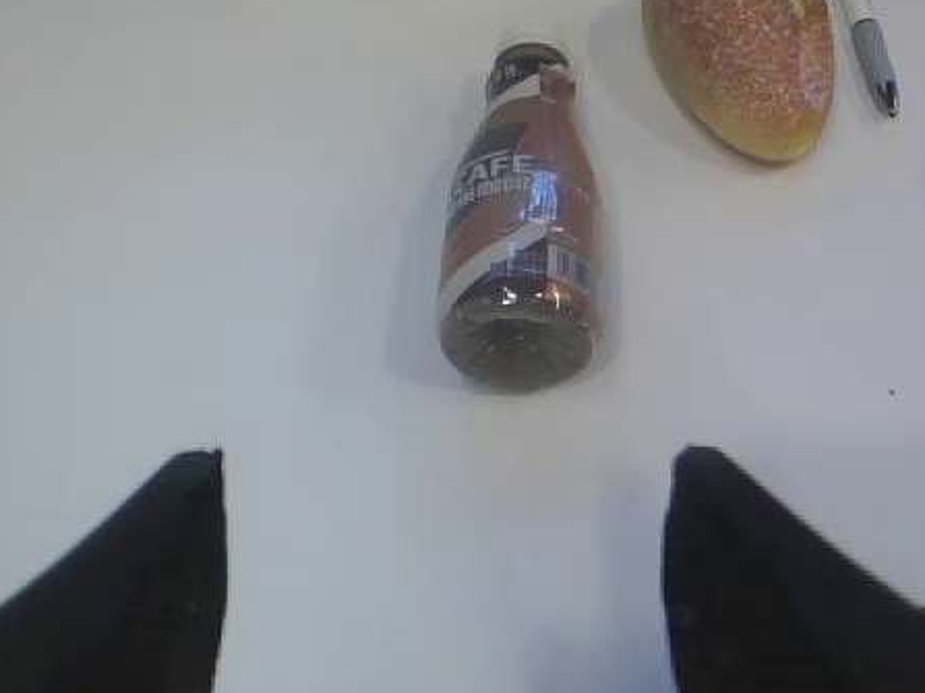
### the 3d offset from hand to the bread in hand frame
Right: 11.9 centimetres; up: 1.2 centimetres; forward: 30.6 centimetres.

